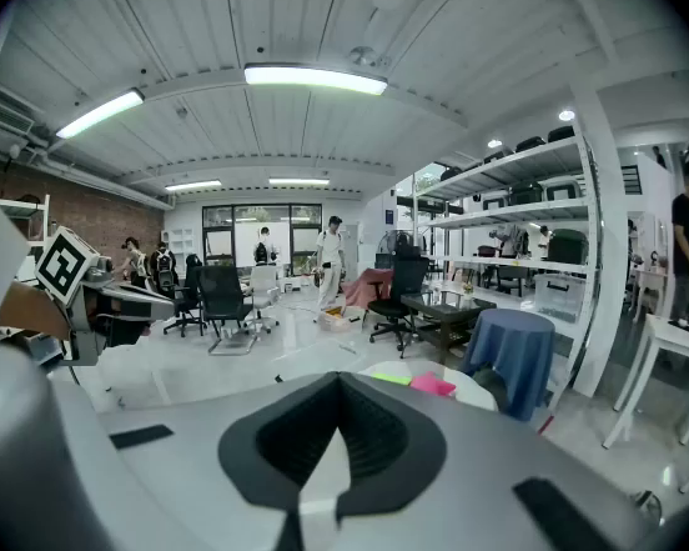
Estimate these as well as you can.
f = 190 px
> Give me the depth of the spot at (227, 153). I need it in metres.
Roughly 2.75 m.
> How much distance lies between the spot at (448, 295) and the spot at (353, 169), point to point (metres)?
Roughly 3.09 m.
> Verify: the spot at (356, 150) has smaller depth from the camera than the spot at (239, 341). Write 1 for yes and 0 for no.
0
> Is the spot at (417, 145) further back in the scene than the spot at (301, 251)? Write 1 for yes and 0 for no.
0
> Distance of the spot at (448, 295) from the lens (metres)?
Roughly 1.74 m.
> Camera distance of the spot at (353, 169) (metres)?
Roughly 3.56 m.
